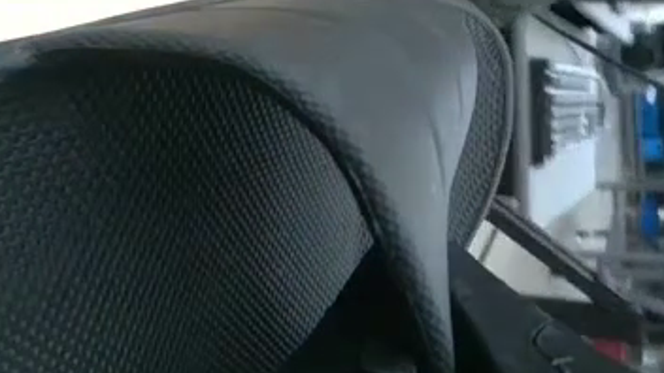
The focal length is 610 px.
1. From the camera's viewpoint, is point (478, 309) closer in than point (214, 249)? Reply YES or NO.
YES
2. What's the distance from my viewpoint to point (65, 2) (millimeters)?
That's 265 mm.
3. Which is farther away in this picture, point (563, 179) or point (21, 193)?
Farther: point (563, 179)
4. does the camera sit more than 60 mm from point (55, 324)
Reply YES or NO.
YES
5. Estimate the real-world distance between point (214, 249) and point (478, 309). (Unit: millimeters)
Approximately 71 mm.
